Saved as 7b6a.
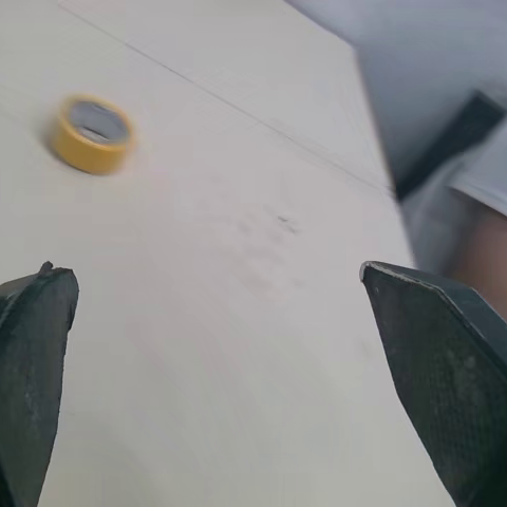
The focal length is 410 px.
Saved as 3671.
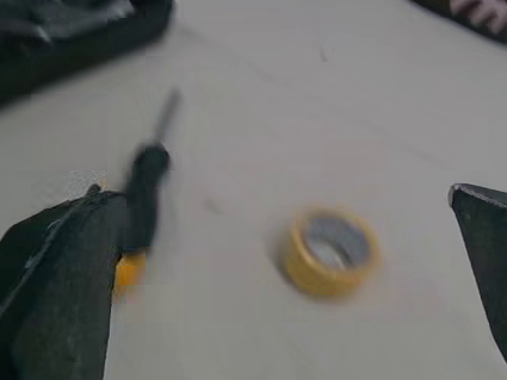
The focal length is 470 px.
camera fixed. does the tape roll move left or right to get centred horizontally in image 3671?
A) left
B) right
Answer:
A
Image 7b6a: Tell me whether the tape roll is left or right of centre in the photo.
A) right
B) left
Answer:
B
